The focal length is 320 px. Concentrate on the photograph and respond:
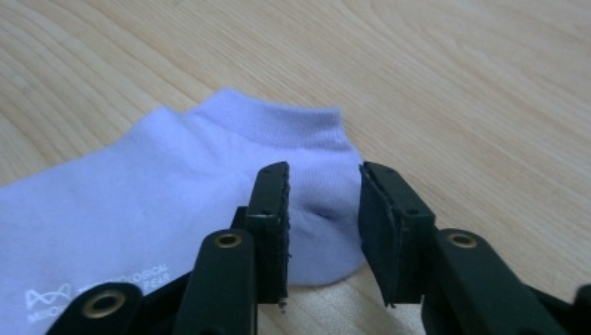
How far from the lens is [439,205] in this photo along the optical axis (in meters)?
0.12

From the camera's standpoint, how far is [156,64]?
6.59 inches

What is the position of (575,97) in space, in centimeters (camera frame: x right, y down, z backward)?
(12.6, -3.2, -14.3)

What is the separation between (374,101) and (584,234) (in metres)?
0.09

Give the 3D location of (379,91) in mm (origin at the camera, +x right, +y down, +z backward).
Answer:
(40, -36, -151)

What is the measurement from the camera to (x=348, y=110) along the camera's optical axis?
14.6 cm

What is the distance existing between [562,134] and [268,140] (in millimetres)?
123

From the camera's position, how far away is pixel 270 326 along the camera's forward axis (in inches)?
4.06

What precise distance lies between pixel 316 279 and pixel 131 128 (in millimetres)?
105

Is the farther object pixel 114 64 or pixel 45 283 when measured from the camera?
pixel 114 64

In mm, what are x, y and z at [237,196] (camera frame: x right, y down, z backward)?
(-19, 9, -106)

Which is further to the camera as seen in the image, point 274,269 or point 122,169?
point 122,169

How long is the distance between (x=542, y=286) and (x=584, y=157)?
0.06 meters

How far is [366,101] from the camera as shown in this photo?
14.8 centimetres

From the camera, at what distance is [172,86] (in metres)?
0.16

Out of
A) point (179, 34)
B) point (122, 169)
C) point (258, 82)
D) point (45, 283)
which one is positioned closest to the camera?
point (45, 283)

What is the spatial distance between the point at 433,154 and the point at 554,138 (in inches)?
2.04

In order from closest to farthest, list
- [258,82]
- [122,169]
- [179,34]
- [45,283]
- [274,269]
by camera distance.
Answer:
[274,269] < [45,283] < [122,169] < [258,82] < [179,34]

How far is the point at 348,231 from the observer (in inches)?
3.84

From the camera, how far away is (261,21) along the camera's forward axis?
0.18 m

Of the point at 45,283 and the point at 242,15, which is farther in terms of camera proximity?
the point at 242,15

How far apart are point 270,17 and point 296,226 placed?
134 mm

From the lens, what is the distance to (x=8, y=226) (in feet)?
0.39
